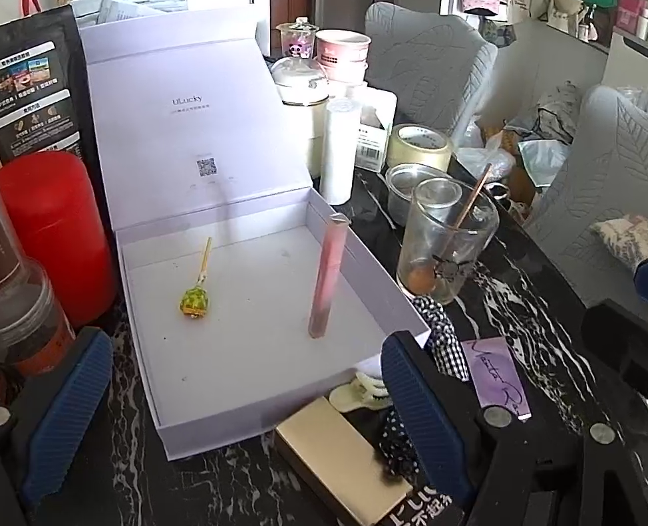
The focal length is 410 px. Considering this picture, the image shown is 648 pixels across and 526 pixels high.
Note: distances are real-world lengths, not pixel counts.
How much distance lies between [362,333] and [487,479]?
12.66 inches

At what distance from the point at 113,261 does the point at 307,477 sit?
290 millimetres

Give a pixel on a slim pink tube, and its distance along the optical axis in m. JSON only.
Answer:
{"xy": [328, 278], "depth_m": 0.319}

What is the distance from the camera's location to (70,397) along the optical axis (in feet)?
0.256

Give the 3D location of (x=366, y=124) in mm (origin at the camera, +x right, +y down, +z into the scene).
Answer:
(66, -198, 567)

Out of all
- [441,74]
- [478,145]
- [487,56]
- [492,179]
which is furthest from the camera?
[478,145]

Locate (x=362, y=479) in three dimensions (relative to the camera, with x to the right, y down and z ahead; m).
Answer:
(0.032, 0.146, 0.249)

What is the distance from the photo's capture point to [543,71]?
1.968 meters

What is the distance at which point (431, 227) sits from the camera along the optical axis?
0.350 meters

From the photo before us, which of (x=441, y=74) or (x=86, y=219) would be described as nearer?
(x=86, y=219)

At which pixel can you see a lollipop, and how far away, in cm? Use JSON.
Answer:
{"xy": [196, 301], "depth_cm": 35.6}

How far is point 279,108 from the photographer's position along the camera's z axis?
460 mm

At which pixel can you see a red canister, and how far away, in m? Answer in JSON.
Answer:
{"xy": [52, 225], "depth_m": 0.263}

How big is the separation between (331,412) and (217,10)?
45.2 cm

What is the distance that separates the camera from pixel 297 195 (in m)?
0.451

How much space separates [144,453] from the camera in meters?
0.271

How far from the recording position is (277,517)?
0.836 feet

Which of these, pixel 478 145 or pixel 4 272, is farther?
pixel 478 145

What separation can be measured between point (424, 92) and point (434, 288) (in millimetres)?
544

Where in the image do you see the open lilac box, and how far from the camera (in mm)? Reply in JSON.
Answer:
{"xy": [178, 437], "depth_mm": 253}

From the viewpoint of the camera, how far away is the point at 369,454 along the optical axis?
26.3cm
